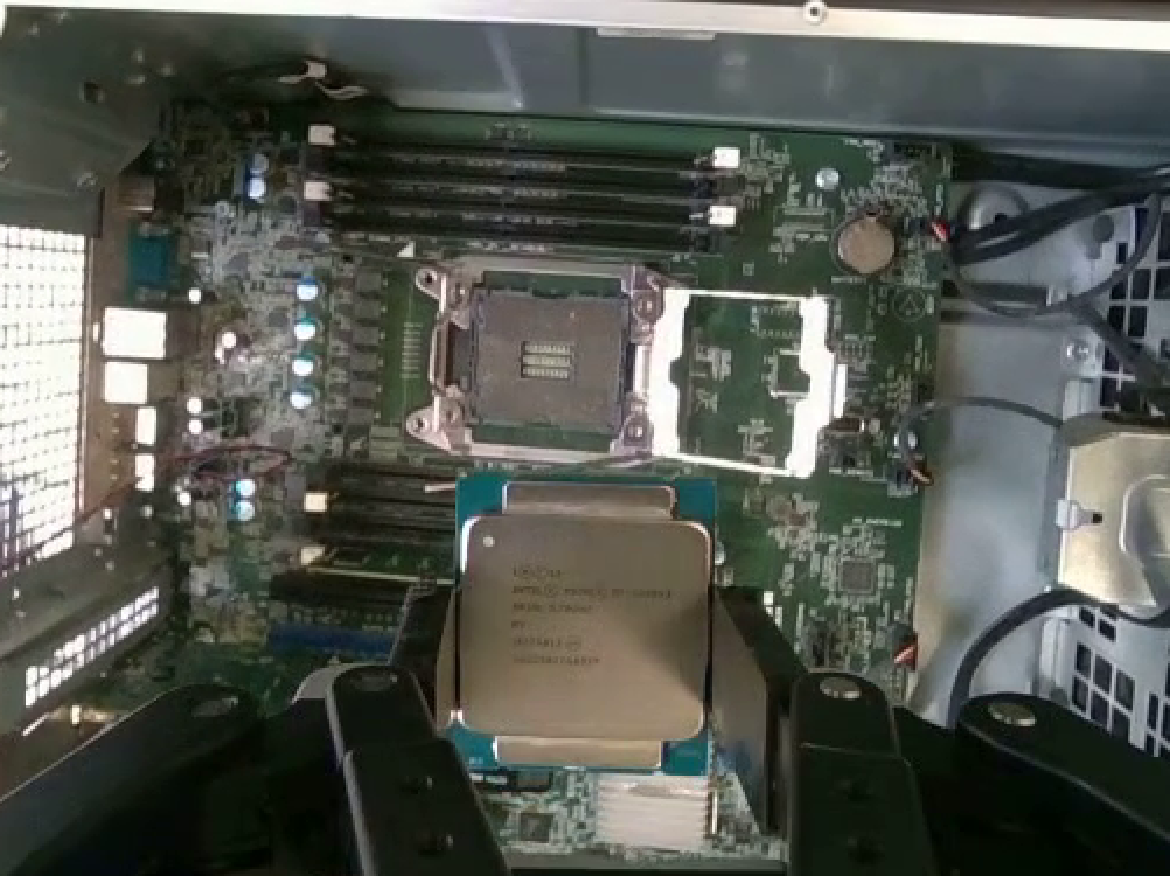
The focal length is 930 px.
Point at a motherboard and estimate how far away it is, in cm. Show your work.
Position in the image: (430, 297)
Endpoints: (177, 399), (897, 446)
Size in the image = sqrt((897 - 177)^2 + (446 - 399)^2) = 722 px
True size: about 27.5 cm
Depth = focal length * true size / size in the image = 930 * 27.5 / 722 = 35.4 cm
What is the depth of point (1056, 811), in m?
0.096
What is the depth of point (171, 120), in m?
0.356
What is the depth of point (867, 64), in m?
0.252
